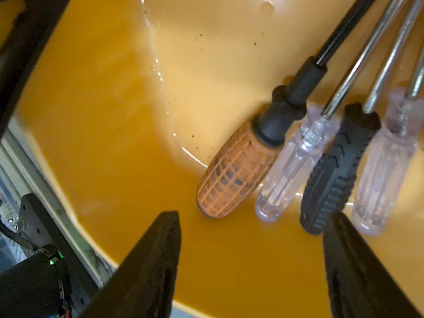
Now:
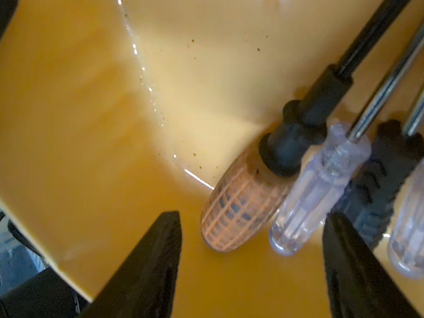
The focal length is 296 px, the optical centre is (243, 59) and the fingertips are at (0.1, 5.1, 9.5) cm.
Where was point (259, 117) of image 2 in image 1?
[252, 100]
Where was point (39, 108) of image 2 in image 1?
[67, 83]
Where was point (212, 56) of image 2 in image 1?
[217, 48]
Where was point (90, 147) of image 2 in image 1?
[104, 121]
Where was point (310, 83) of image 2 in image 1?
[294, 72]
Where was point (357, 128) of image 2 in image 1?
[329, 107]
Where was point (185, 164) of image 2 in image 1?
[183, 143]
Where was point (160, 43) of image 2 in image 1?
[172, 36]
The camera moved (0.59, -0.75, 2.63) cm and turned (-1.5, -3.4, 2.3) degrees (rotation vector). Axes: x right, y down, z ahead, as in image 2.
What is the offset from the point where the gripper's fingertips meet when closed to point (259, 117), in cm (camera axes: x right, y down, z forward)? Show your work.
Same point in image 1: (252, 100)
Lens distortion: small
Without the rotation = (252, 100) rotated by (1.5, 3.4, -2.3) degrees = (271, 92)
Parallax in y = 92 − 117 = -25 px
Pixels from centre = 92 − 59 = 33 px
Depth = (focal length × move down − pixels from centre × move ahead) ÷ parallax = (296 × (-0.75) − 33 × 2.63) ÷ (-25) = (-222 − 86.79) ÷ (-25) = -308.79 ÷ (-25) = 12.4 cm
Right of the camera ≈ 0.7 cm
Down from the camera ≈ 2.2 cm
From the fingertips = (right, down, depth) − fingertips = (0.7, 2.2, 12.4) − (0.1, 5.1, 9.5) = (0.6, -2.9, 2.9) cm
Would the fingertips close on that exact spot? no
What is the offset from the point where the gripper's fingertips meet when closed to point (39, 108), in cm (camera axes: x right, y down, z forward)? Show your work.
Same point in image 1: (67, 83)
Lens distortion: small
Without the rotation = (67, 83) rotated by (1.5, 3.4, -2.3) degrees = (91, 81)
Parallax in x = 91 − 39 = 52 px
Pixels from centre = 91 − 243 = -152 px
Depth = (focal length × move right − pixels from centre × move ahead) ÷ parallax = (296 × 0.59 − (-152) × 2.63) ÷ 52 = (174.64 − (-399.76)) ÷ 52 = 574.4 ÷ 52 = 11.0 cm
Right of the camera = (x − centre x) × depth ÷ focal length = (39 − 243) × 11.0 ÷ 296 = -7.6 cm
Down from the camera = (y − centre y) × depth ÷ focal length = (108 − 59) × 11.0 ÷ 296 = 1.8 cm
From the fingertips = (right, down, depth) − fingertips = (-7.6, 1.8, 11.0) − (0.1, 5.1, 9.5) = (-7.7, -3.3, 1.5) cm
Would the fingertips close on that exact spot? no
